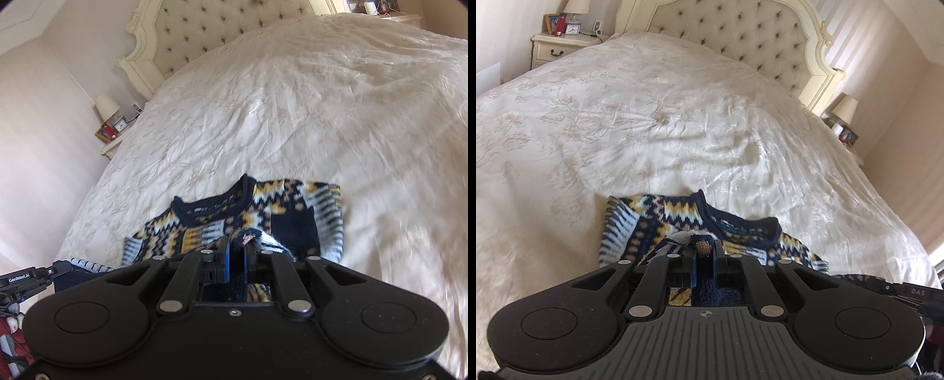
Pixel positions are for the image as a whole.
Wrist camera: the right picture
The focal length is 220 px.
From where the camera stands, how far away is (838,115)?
5.629 feet

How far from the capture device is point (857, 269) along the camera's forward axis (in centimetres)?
46.9

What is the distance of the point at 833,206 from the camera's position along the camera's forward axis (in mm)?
648

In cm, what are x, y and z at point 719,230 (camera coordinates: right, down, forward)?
(1.6, 7.4, 39.9)

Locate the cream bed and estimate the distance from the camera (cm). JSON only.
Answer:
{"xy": [648, 129], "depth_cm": 51.3}

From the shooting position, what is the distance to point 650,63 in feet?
2.92

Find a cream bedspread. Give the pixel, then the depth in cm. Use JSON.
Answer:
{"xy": [677, 129], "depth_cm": 57.9}

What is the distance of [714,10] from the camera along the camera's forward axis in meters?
1.21

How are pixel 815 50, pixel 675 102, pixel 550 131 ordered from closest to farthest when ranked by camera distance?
pixel 550 131 < pixel 675 102 < pixel 815 50

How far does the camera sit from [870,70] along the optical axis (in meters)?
1.48

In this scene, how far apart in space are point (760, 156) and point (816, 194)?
0.23m

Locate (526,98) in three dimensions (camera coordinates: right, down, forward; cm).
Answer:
(-44.8, -22.6, 36.9)

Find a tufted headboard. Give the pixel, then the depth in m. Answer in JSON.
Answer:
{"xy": [732, 27], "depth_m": 1.305}

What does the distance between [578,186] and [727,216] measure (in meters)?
0.28

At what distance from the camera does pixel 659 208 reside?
0.36m

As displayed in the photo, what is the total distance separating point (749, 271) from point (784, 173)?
61.9 centimetres

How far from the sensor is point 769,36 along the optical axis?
1.34m

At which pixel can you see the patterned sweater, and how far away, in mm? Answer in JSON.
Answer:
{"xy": [677, 222], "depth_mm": 369}

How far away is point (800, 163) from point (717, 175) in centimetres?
45.3

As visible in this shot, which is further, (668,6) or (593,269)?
(668,6)

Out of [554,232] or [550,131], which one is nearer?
[554,232]
